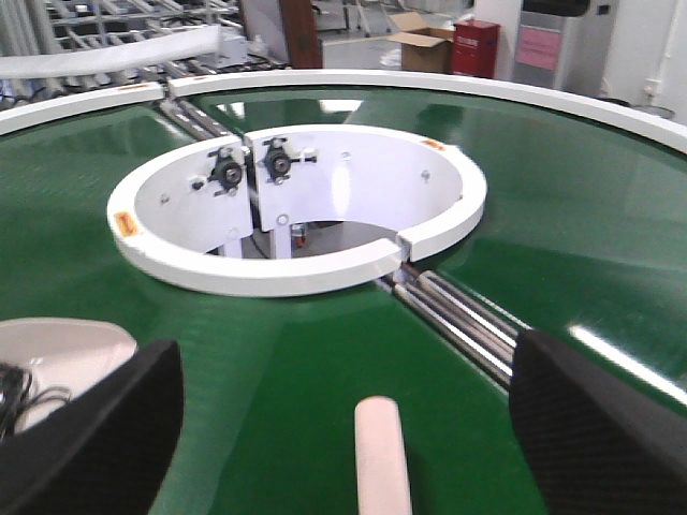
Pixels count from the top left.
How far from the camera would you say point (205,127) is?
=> 1.31 meters
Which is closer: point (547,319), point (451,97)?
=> Point (547,319)
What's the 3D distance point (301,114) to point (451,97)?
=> 0.44 meters
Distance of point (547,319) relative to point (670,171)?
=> 0.59 meters
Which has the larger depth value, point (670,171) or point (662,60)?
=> Point (662,60)
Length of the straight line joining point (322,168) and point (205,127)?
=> 0.34 meters
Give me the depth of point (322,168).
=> 1.19 meters
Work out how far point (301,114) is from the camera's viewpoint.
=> 1.41 meters
